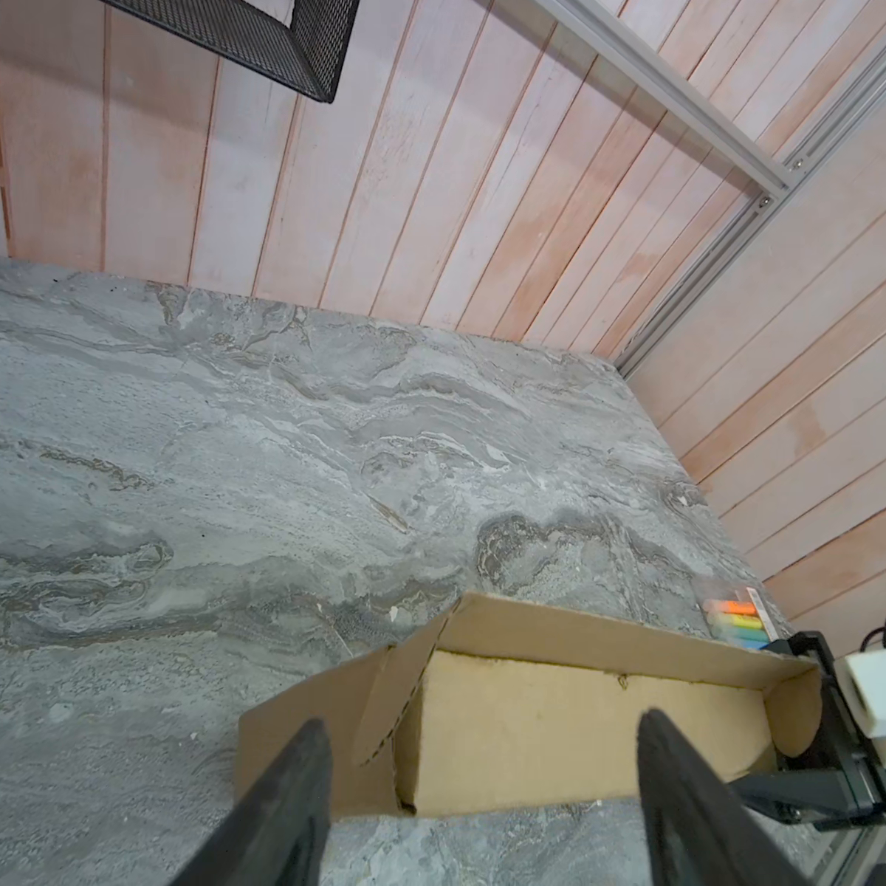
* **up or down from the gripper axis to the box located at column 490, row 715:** down
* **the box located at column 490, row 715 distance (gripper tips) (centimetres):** 10
